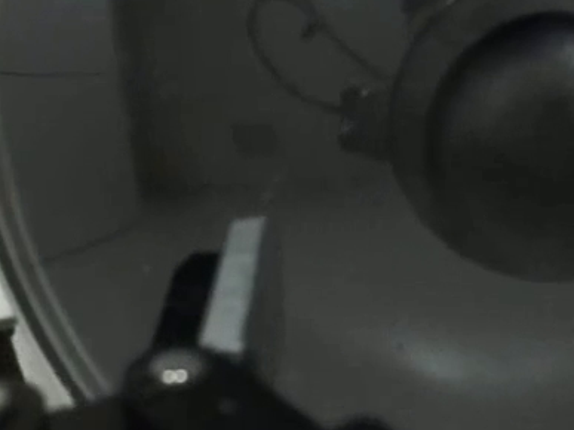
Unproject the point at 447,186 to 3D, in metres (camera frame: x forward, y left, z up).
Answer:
(0.185, -0.028, 0.005)

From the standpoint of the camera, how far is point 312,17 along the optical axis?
211 millimetres

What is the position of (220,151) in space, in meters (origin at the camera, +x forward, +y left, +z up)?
(0.228, 0.014, 0.013)

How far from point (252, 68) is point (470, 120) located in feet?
0.184

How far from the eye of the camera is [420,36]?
7.64 inches

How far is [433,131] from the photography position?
0.184 m

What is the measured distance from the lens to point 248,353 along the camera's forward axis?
0.416ft

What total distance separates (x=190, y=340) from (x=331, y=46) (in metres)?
0.094

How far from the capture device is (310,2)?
8.28 inches

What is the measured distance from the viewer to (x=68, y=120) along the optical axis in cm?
23.7

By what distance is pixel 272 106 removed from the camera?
0.221m

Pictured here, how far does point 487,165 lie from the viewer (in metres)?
0.181

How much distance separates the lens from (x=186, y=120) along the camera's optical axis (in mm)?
228

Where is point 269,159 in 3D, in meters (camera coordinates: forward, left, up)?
(0.226, 0.004, 0.012)

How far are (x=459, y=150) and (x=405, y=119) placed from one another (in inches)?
0.51

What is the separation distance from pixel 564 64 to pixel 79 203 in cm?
11.6

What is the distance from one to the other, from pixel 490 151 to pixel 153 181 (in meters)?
0.084
